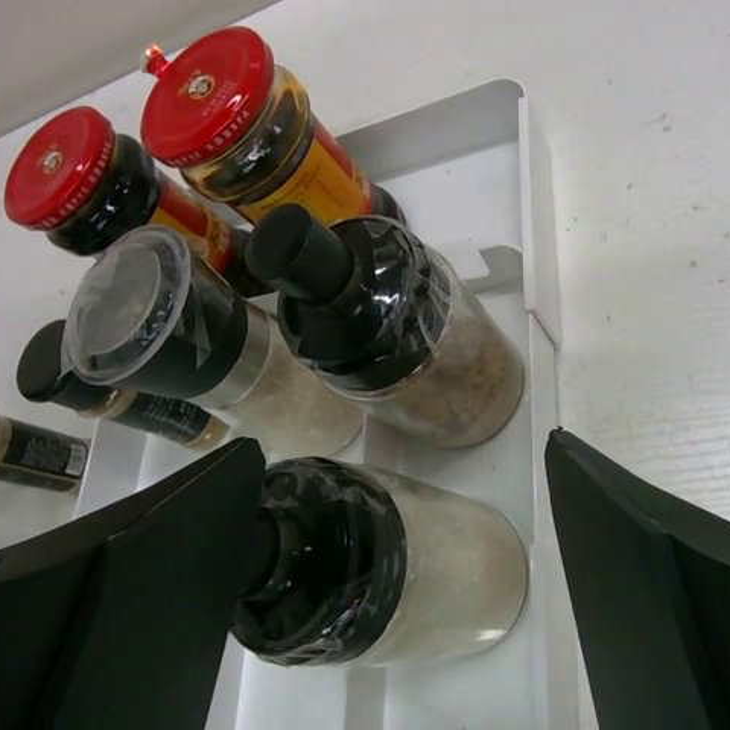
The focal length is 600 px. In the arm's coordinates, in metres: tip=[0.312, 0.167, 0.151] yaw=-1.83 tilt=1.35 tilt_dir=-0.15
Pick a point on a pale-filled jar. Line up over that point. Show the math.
Pale-filled jar: at (157, 326)
Going straight down, the gripper lands at: (550, 532)
Error right in the picture ≈ -0.089 m
Error up in the picture ≈ 0.055 m
Picture right, in the arm's axes = (cos(yaw), sin(yaw)) = (cos(-1.83), sin(-1.83)) = (-0.256, -0.967)
Picture up, in the arm's axes = (-sin(yaw), cos(yaw)) = (0.967, -0.256)
Move = error right · picture right + error up · picture up = -0.089 · (-0.256, -0.967) + 0.055 · (0.967, -0.256) = (0.076, 0.072) m
New position = tip + move = (0.312, 0.167) + (0.076, 0.072) = (0.388, 0.239) m
Distance to move = √(0.076² + 0.072²) = 0.105 m
Lined up already (within 0.02 m)? 0.105 ≥ 0.02, so no
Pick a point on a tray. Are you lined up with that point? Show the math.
Tray: at (461, 160)
Going straight down, the gripper lands at: (550, 532)
Error right in the picture ≈ -0.026 m
Error up in the picture ≈ 0.211 m
Picture right, in the arm's axes = (cos(yaw), sin(yaw)) = (cos(-1.83), sin(-1.83)) = (-0.256, -0.967)
Picture up, in the arm's axes = (-sin(yaw), cos(yaw)) = (0.967, -0.256)
Move = error right · picture right + error up · picture up = -0.026 · (-0.256, -0.967) + 0.211 · (0.967, -0.256) = (0.211, -0.029) m
New position = tip + move = (0.312, 0.167) + (0.211, -0.029) = (0.523, 0.138) m
Distance to move = √(0.211² + (-0.029)²) = 0.213 m
Lined up (within 0.02 m)? 0.213 ≥ 0.02, so no
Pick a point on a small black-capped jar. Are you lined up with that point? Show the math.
Small black-capped jar: at (174, 418)
Going straight down, the gripper lands at: (550, 532)
Error right in the picture ≈ -0.184 m
Error up in the picture ≈ 0.069 m
Picture right, in the arm's axes = (cos(yaw), sin(yaw)) = (cos(-1.83), sin(-1.83)) = (-0.256, -0.967)
Picture up, in the arm's axes = (-sin(yaw), cos(yaw)) = (0.967, -0.256)
Move = error right · picture right + error up · picture up = -0.184 · (-0.256, -0.967) + 0.069 · (0.967, -0.256) = (0.114, 0.160) m
New position = tip + move = (0.312, 0.167) + (0.114, 0.160) = (0.426, 0.327) m
Distance to move = √(0.114² + 0.160²) = 0.196 m
Lined up (within 0.02 m)? 0.196 ≥ 0.02, so no
